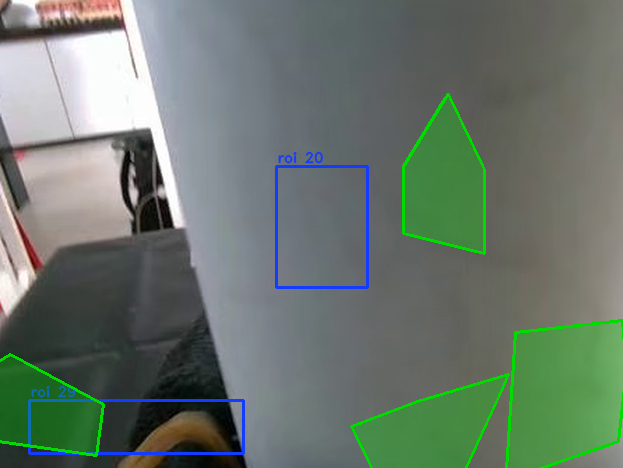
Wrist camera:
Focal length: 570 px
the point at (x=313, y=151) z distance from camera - 4.9 centimeters.
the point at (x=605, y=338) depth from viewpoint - 5.6 centimeters.
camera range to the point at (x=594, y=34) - 4.2 centimeters.
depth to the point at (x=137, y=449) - 6.7 centimeters.
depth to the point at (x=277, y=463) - 6.6 centimeters.
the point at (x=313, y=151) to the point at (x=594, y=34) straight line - 2.4 centimeters.
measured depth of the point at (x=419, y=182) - 4.8 centimeters.
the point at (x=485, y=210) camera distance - 4.8 centimeters.
